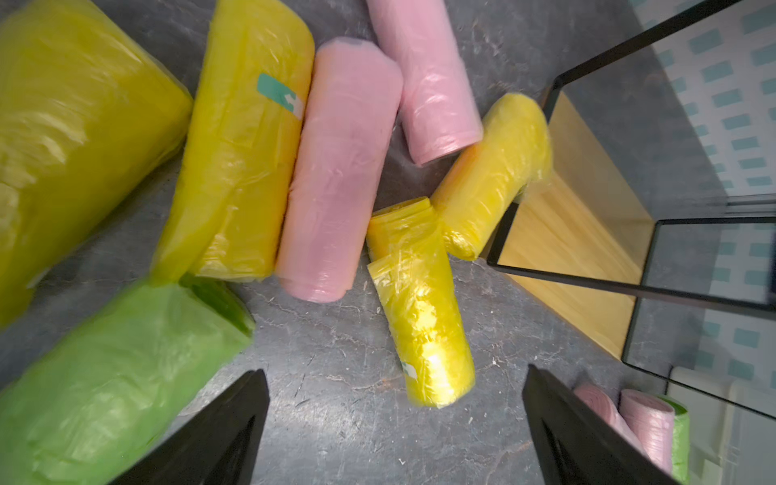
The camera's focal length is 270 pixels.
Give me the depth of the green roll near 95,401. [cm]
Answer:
10.5cm
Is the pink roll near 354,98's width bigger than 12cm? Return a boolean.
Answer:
false
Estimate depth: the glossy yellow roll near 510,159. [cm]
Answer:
21.1cm
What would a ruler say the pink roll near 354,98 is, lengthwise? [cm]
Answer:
14.5cm
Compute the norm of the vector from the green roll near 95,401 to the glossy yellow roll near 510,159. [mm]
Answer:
260mm
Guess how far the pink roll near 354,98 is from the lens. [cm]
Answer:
15.7cm
